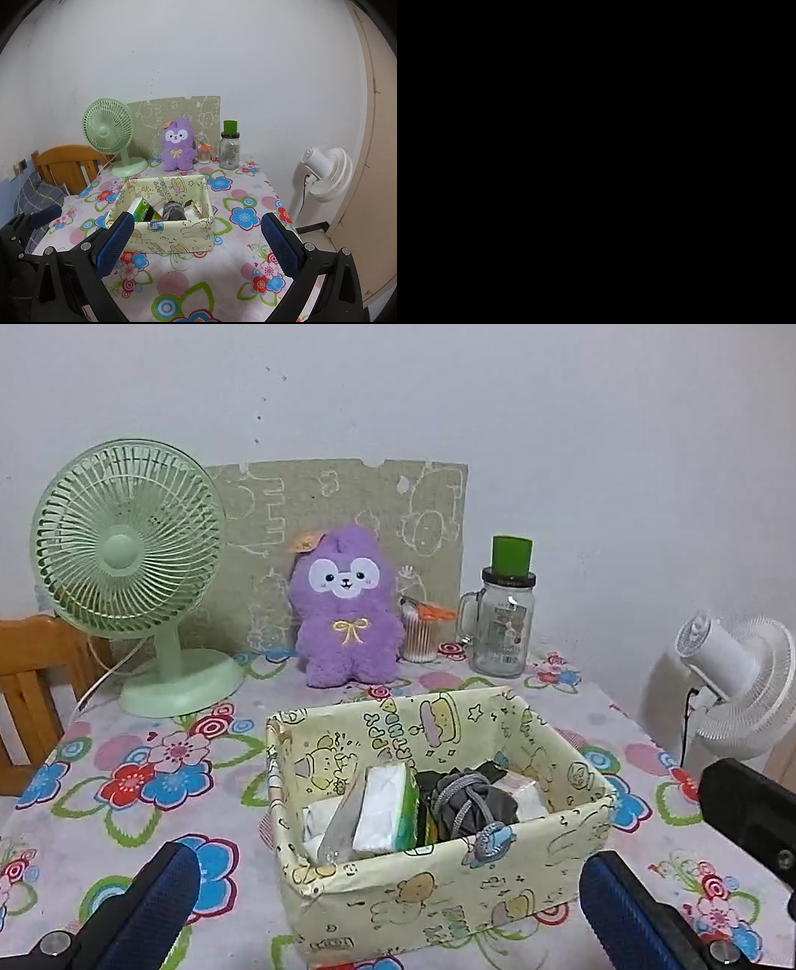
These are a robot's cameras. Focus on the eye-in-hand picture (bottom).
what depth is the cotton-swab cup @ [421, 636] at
64.5 centimetres

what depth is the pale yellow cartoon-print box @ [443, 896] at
21.3 centimetres

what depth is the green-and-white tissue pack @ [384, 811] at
21.9 centimetres

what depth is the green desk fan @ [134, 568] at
39.4 centimetres

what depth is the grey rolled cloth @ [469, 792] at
27.3 centimetres

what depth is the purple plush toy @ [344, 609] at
57.0 centimetres

